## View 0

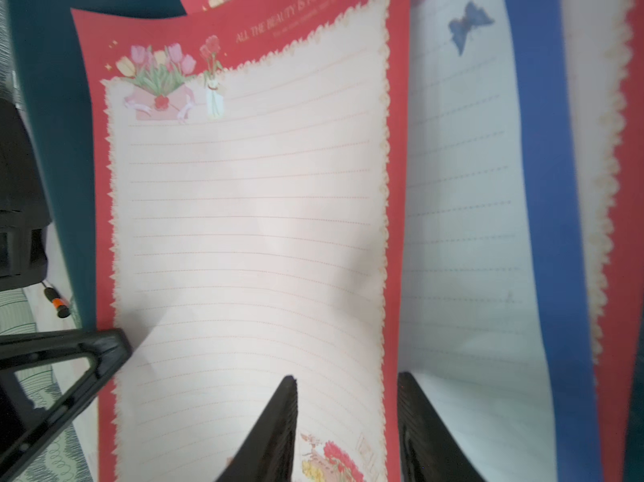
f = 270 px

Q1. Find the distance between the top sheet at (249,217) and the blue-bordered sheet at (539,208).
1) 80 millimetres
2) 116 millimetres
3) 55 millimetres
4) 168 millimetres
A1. 2

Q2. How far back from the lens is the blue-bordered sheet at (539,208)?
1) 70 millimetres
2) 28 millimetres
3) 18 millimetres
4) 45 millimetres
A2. 1

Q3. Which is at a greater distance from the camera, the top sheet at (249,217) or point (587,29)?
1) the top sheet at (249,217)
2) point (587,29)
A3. 1

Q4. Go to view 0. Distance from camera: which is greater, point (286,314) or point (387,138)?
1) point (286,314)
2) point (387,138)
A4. 1

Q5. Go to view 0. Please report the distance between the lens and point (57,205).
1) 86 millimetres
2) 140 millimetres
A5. 2

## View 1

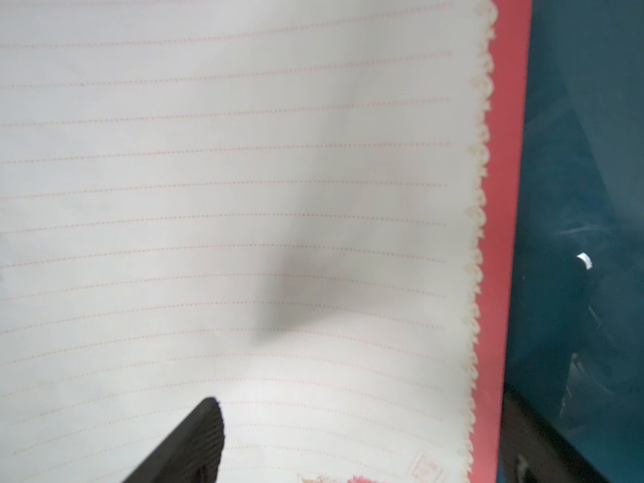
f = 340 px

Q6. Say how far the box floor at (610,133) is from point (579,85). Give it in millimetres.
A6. 11 millimetres

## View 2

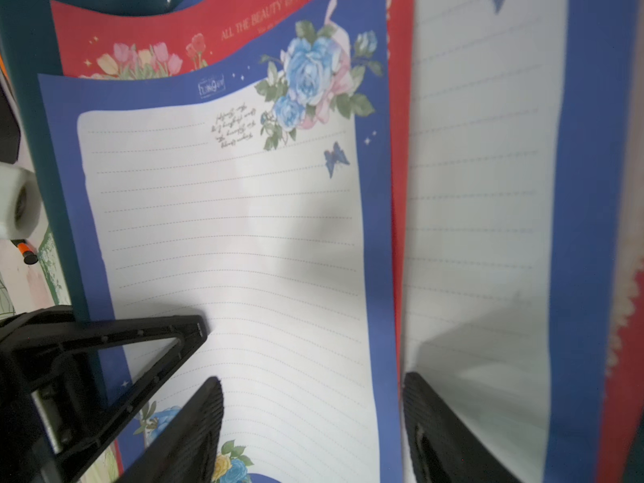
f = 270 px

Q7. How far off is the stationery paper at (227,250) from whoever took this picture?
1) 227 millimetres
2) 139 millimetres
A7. 2

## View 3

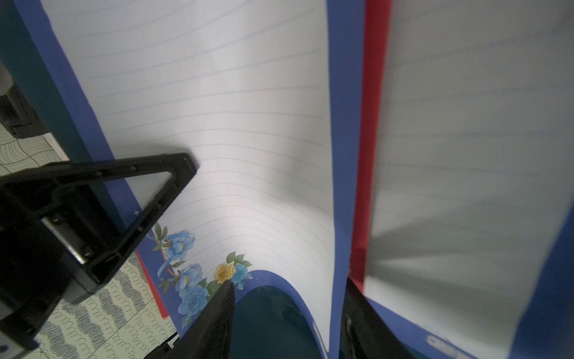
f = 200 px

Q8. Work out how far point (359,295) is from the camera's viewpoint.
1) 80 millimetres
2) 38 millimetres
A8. 1

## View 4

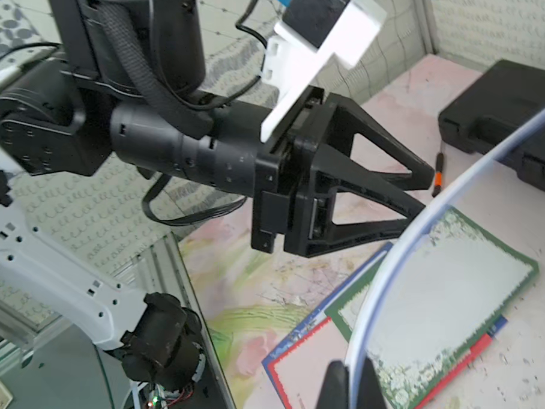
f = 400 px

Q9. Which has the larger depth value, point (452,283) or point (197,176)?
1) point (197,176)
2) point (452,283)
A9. 2

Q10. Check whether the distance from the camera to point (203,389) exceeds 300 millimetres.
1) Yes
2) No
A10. 1

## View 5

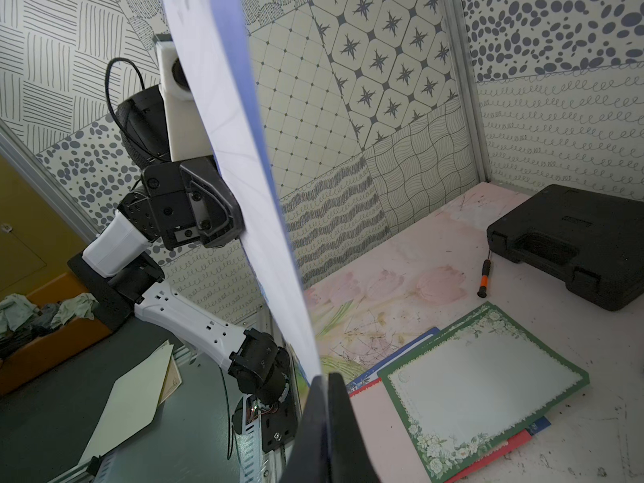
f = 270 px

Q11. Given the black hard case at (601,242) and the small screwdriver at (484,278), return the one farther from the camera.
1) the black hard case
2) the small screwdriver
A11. 2

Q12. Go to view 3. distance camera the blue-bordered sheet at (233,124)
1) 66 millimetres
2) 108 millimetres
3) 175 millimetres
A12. 2

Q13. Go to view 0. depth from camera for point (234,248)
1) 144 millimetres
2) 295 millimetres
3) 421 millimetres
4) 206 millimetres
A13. 1

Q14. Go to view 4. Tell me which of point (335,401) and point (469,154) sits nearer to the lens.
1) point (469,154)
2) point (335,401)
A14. 2

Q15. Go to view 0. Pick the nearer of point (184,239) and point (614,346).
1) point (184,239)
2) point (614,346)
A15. 2

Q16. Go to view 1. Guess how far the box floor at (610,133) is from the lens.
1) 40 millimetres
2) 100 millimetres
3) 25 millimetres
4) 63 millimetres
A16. 4

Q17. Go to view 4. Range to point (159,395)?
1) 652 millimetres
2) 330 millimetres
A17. 1

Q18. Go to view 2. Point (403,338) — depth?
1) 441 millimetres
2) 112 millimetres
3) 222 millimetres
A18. 2

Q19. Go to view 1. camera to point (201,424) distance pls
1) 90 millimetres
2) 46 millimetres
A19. 1

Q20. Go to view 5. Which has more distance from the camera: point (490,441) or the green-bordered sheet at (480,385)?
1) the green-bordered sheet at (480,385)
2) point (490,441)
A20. 1

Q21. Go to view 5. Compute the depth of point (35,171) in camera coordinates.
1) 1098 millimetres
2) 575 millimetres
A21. 2

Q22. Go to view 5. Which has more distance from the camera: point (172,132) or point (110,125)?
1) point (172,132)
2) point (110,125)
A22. 2

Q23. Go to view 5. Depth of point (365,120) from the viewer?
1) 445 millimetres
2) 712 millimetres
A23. 2

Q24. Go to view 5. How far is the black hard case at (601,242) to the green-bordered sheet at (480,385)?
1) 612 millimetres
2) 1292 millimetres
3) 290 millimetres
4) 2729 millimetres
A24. 3

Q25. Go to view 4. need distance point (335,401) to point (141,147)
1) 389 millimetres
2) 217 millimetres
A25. 2

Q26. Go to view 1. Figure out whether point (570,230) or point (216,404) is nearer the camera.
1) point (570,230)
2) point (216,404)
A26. 1

